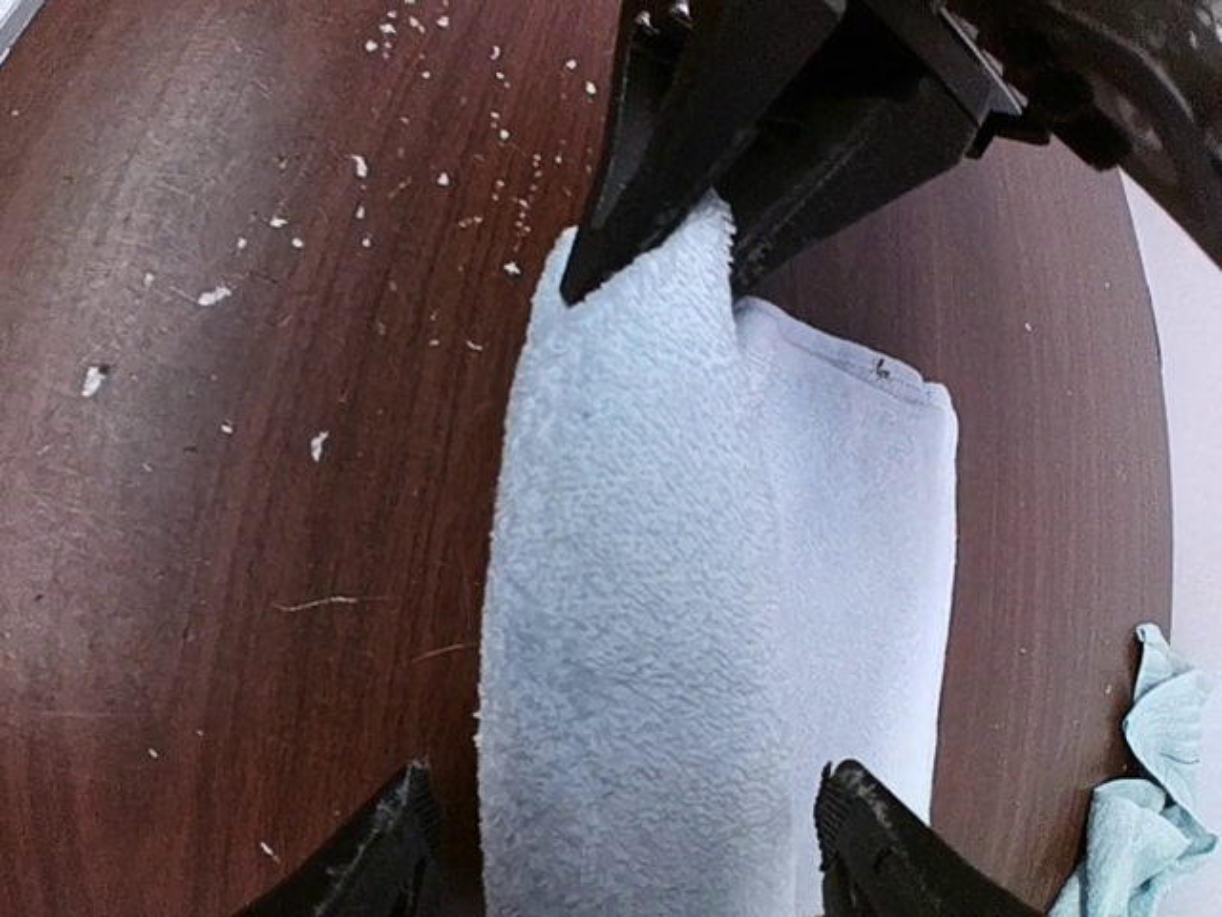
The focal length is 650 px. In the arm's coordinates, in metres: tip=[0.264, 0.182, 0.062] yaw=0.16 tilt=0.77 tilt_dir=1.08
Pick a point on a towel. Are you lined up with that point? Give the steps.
Towel: at (722, 562)
Spot straight below the gripper: (631, 801)
Gap right in the image ≈ 0.014 m
Gap up in the image ≈ 0.037 m
Image right, in the arm's axes = (cos(yaw), sin(yaw)) = (cos(0.16), sin(0.16)) = (0.987, 0.159)
Image up, in the arm's axes = (-sin(yaw), cos(yaw)) = (-0.159, 0.987)
Move = gap right × image right + gap up × image up = 0.014 × (0.987, 0.159) + 0.037 × (-0.159, 0.987) = (0.008, 0.039) m
Target = tip + move = (0.264, 0.182) + (0.008, 0.039) = (0.272, 0.221) m
Length of the move = √(0.008² + 0.039²) = 0.040 m
Lined up (within 0.02 m)? 0.040 ≥ 0.02, so no
